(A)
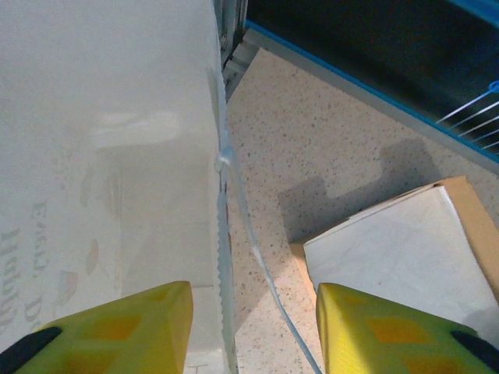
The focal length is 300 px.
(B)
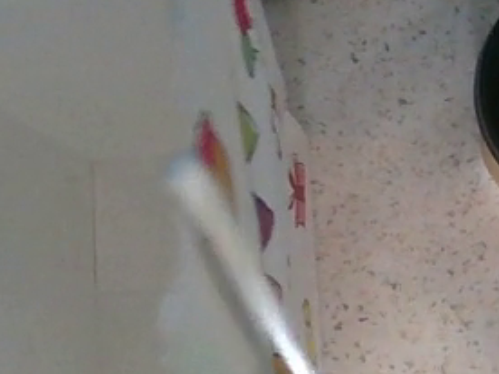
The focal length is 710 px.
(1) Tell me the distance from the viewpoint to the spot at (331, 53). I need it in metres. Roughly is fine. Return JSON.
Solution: {"result_m": 0.35}
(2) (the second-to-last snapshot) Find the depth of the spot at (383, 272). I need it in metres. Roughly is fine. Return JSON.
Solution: {"result_m": 0.35}
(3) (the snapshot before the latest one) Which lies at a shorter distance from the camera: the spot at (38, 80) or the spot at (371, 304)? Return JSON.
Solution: {"result": "spot at (371, 304)"}
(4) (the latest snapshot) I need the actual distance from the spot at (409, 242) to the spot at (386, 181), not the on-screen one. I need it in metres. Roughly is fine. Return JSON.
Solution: {"result_m": 0.03}
